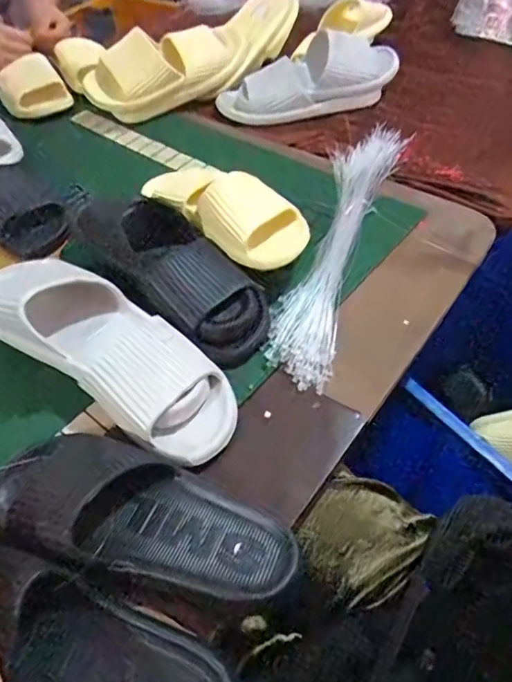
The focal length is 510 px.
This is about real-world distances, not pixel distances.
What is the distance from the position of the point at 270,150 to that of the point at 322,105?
0.123m

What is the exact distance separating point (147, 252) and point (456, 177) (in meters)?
0.464

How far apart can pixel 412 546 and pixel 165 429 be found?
0.258m

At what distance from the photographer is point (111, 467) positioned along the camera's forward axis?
18.17 inches

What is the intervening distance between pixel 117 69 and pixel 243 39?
8.79 inches

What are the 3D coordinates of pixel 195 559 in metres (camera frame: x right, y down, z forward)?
(-0.048, 0.173, 0.406)

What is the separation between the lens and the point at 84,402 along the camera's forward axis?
0.530 meters

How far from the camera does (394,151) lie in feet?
2.386

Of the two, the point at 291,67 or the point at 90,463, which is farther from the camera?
the point at 291,67

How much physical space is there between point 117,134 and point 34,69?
0.193 m

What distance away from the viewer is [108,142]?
84.7 centimetres

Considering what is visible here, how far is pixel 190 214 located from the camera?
631 millimetres

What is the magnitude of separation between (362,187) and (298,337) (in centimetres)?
26.6

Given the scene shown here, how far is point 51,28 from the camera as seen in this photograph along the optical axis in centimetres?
100.2

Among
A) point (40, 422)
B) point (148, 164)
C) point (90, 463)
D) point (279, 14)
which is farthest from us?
point (279, 14)

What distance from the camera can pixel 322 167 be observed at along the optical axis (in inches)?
29.96

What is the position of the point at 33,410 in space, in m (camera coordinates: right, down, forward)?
(-0.231, 0.072, 0.533)

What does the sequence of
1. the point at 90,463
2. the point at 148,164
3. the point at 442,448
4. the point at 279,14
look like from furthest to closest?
the point at 279,14
the point at 148,164
the point at 442,448
the point at 90,463

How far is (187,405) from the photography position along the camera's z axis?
1.600 feet

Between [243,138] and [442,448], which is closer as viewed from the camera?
[442,448]

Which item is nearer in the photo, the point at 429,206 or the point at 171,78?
the point at 429,206

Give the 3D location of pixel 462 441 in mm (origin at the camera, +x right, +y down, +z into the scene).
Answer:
(245, 120, 609)

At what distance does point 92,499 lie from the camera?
0.445 metres
